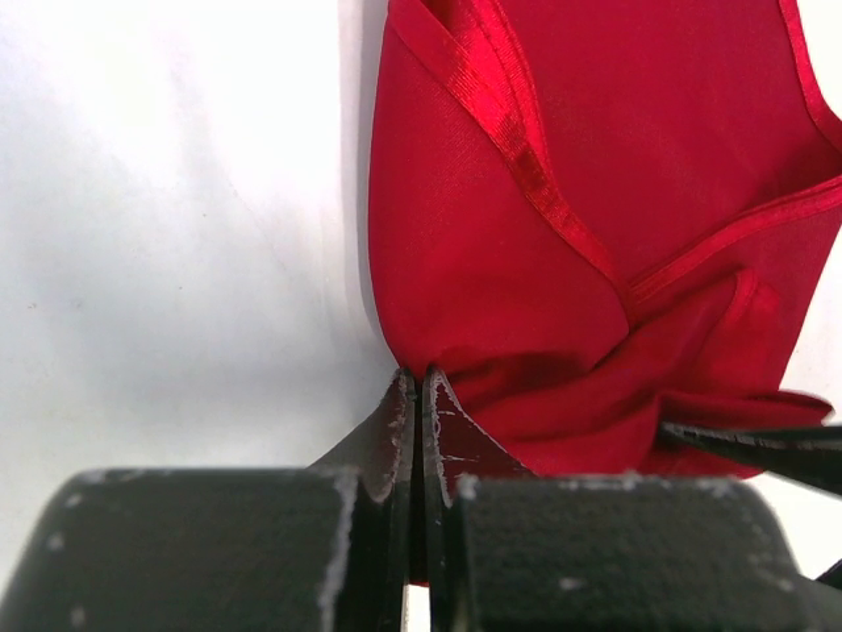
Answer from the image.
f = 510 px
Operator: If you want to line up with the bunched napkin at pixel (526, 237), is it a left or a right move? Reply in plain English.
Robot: Easy: right.
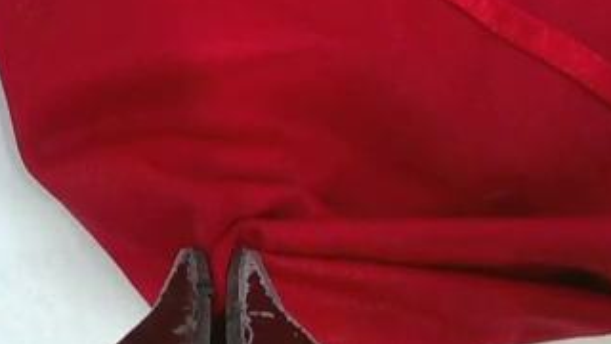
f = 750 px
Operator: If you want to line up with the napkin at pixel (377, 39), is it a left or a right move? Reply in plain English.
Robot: Easy: right.
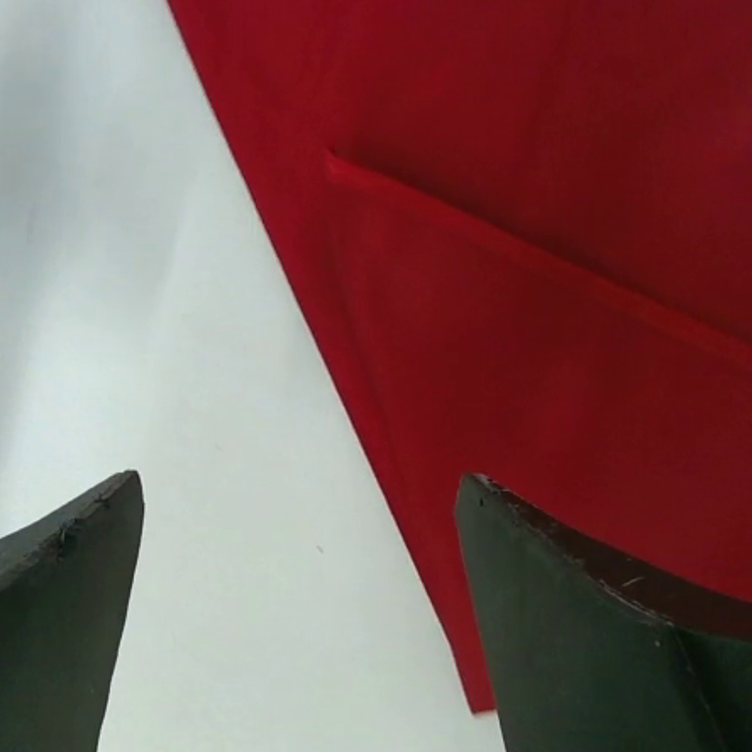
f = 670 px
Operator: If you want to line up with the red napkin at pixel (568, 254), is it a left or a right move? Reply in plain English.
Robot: Easy: right.
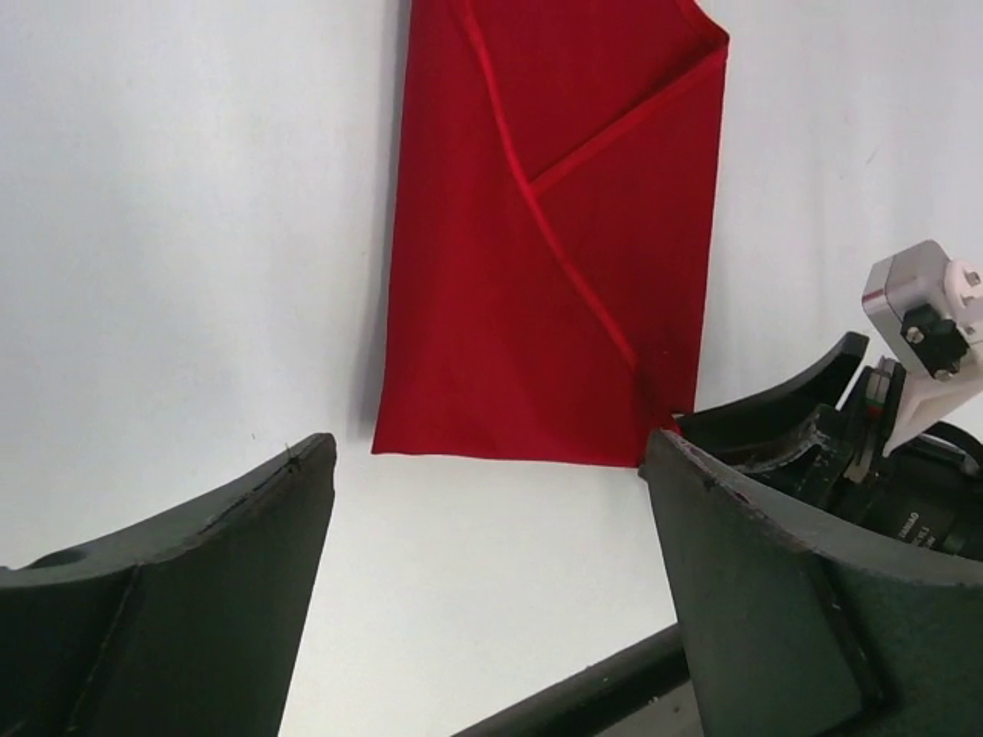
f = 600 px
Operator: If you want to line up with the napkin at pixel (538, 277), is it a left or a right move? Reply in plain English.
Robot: Easy: right.
